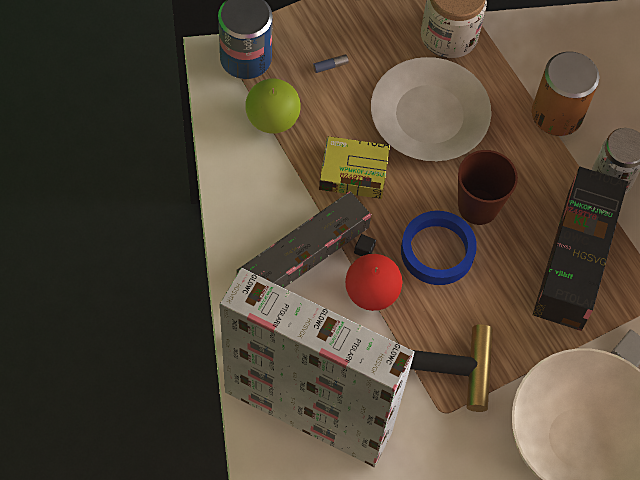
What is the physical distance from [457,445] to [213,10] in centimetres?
91.4

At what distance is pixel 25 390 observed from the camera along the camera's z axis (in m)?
2.733

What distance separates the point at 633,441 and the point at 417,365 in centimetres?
28.8

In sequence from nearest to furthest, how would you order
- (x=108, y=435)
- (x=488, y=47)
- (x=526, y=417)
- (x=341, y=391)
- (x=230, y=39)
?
(x=341, y=391) < (x=526, y=417) < (x=230, y=39) < (x=488, y=47) < (x=108, y=435)

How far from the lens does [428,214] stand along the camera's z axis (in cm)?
187.2

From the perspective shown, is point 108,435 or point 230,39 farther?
point 108,435

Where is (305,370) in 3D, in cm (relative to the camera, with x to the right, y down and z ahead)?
(-1.6, 14.7, 156.6)

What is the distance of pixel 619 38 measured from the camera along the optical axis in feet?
6.696

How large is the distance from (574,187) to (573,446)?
1.120ft

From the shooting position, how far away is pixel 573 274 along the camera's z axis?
179.0 cm

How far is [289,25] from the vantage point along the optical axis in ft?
6.640

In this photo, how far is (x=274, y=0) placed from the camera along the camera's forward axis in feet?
7.571

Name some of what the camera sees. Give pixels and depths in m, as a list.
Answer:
- box (311,242): 1.827 m
- plate (431,109): 1.967 m

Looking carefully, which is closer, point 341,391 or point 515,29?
point 341,391

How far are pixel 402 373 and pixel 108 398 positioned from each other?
1.349 meters

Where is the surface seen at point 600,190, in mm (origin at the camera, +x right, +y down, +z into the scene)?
(372, -66, 1845)

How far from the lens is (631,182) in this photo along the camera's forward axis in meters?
1.888

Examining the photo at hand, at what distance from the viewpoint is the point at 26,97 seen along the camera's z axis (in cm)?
302.2
